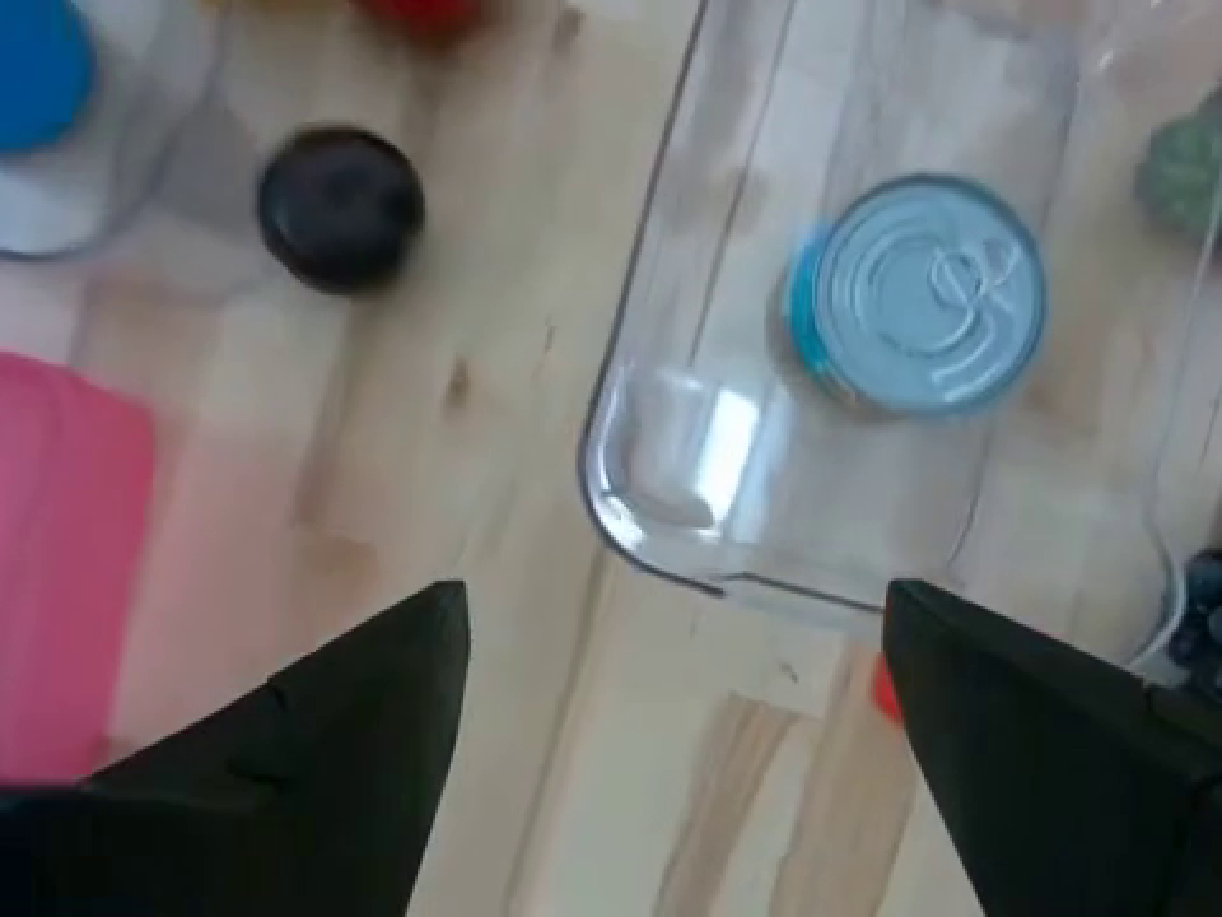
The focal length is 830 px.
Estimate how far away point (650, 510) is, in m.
0.32
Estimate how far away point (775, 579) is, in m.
0.32
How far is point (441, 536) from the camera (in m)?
0.32
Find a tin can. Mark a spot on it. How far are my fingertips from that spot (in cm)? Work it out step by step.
Where the fingertips would meet: at (683, 610), depth ~ 11.0 cm
Tin can: at (915, 291), depth ~ 29.1 cm
Ahead = object depth - fingertip depth = 29.1 - 11.0 = 18.1 cm
Right of the fingertips ~ 9.9 cm
Down from the fingertips ~ -8.1 cm
Total distance = sqrt(ahead**2 + right**2 + down**2) = sqrt(18.1**2 + 9.9**2 + (-8.1)**2) = 22.2 cm
